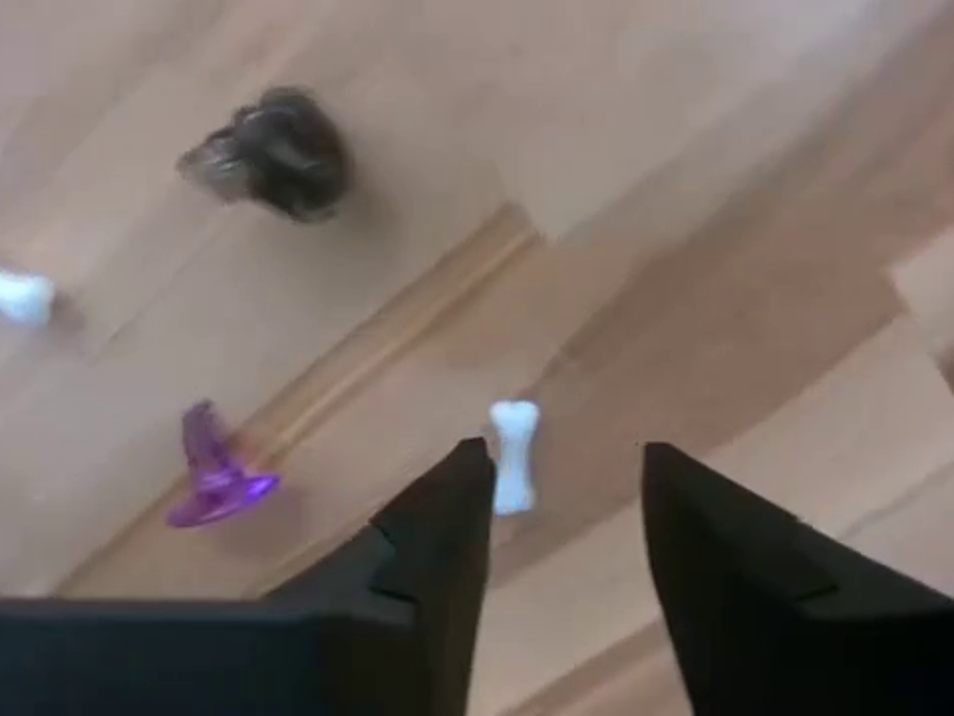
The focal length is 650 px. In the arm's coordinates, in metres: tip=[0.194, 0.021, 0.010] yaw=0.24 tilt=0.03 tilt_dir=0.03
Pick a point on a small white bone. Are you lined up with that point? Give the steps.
Small white bone: at (513, 456)
Spot straight below the gripper: (560, 408)
Offset right in the picture ≈ -0.009 m
Offset up in the picture ≈ -0.011 m
Picture right, in the arm's axes = (cos(yaw), sin(yaw)) = (cos(0.24), sin(0.24)) = (0.971, 0.238)
Picture up, in the arm's axes = (-sin(yaw), cos(yaw)) = (-0.238, 0.971)
Move = offset right · picture right + offset up · picture up = -0.009 · (0.971, 0.238) + (-0.011) · (-0.238, 0.971) = (-0.006, -0.013) m
New position = tip + move = (0.194, 0.021) + (-0.006, -0.013) = (0.188, 0.008) m
Length of the move = √((-0.006)² + (-0.013)²) = 0.014 m
Lined up (within 0.02 m)? 0.014 < 0.02, so yes
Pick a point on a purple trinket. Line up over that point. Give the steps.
Purple trinket: at (217, 474)
Spot straight below the gripper: (560, 408)
Offset right in the picture ≈ -0.072 m
Offset up in the picture ≈ -0.013 m
Picture right, in the arm's axes = (cos(yaw), sin(yaw)) = (cos(0.24), sin(0.24)) = (0.971, 0.238)
Picture up, in the arm's axes = (-sin(yaw), cos(yaw)) = (-0.238, 0.971)
Move = offset right · picture right + offset up · picture up = -0.072 · (0.971, 0.238) + (-0.013) · (-0.238, 0.971) = (-0.067, -0.030) m
New position = tip + move = (0.194, 0.021) + (-0.067, -0.030) = (0.127, -0.009) m
Length of the move = √((-0.067)² + (-0.030)²) = 0.073 m
Already lined up (within 0.02 m)? 0.073 ≥ 0.02, so no
